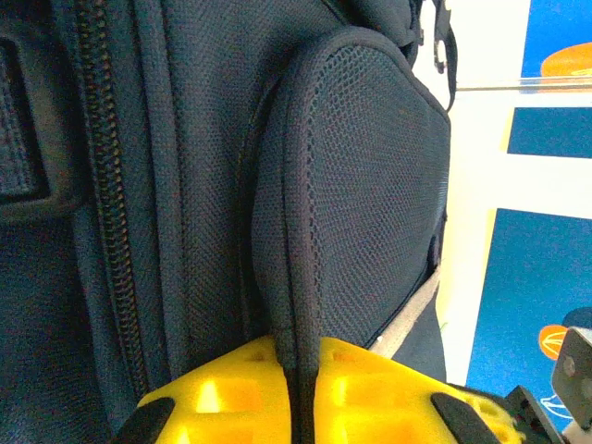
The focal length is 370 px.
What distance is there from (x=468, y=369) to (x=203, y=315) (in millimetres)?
758

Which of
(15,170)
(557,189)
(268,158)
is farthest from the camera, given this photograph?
(557,189)

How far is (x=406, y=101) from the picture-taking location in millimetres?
138

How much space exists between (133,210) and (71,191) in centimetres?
1.1

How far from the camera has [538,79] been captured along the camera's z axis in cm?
68.0

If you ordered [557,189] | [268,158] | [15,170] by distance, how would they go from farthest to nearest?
[557,189], [268,158], [15,170]

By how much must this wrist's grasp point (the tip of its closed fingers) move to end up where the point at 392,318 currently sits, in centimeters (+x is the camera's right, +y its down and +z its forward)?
(3.9, 0.6, 6.0)

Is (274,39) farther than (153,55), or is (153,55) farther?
(274,39)

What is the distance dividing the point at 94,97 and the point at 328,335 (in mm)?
83

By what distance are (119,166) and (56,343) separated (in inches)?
1.66

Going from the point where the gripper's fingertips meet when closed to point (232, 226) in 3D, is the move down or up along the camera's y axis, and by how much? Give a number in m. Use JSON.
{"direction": "up", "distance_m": 0.034}

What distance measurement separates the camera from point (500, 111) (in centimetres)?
72.9

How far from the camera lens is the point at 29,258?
0.070 meters

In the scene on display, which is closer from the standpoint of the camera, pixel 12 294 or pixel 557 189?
pixel 12 294

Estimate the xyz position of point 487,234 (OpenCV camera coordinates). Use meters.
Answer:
(0.375, 0.026, 0.711)

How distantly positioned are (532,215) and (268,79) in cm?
74.5

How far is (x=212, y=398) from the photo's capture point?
6.7 cm

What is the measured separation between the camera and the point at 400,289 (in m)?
0.158

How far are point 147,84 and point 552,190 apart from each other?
0.790 metres

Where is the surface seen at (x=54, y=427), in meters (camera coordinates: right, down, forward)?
(-0.054, 0.046, 0.081)

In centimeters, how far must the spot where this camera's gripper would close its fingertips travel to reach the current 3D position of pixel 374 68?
8.5

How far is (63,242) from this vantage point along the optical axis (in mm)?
71

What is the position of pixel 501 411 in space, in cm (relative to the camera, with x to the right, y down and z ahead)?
(11.9, 11.0, 20.8)

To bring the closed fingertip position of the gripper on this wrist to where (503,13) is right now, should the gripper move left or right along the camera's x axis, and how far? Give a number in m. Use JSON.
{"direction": "right", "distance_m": 0.309}

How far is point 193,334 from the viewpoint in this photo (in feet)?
0.256

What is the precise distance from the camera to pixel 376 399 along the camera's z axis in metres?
0.071
